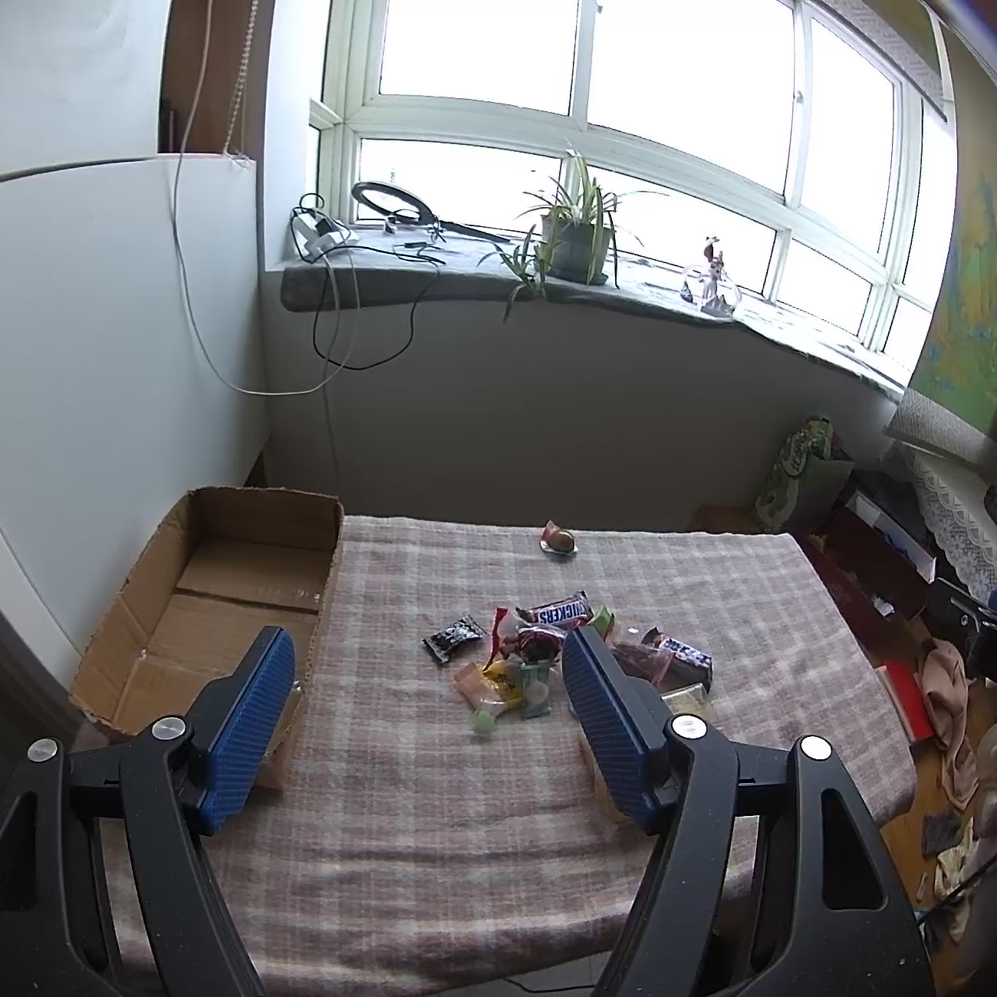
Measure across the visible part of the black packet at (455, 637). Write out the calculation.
Real size ~ 5.0 cm
Opposite edges: (429, 655), (476, 624)
Size in pixels = sqrt((476 - 429)**2 + (655 - 624)**2) = 56 px
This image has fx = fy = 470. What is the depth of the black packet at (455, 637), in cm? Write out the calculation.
Distance = focal length * real size / size in pixels = 470 * 5.0 / 56 = 42.0 cm
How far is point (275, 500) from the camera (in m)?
0.440
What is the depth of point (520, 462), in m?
0.905
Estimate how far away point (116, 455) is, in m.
0.374
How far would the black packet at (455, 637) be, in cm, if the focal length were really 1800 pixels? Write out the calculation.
Distance = focal length * real size / size in pixels = 1800 * 5.0 / 56 = 160.7 cm
